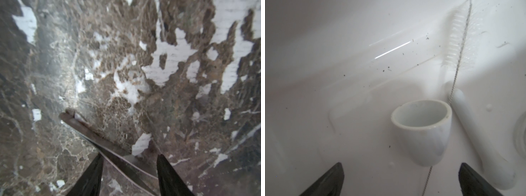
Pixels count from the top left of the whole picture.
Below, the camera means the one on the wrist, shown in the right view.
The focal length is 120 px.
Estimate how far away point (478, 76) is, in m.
0.112
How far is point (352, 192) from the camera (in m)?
0.102
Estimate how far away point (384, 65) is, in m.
0.097
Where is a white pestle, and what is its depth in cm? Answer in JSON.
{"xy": [479, 142], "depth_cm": 11.7}
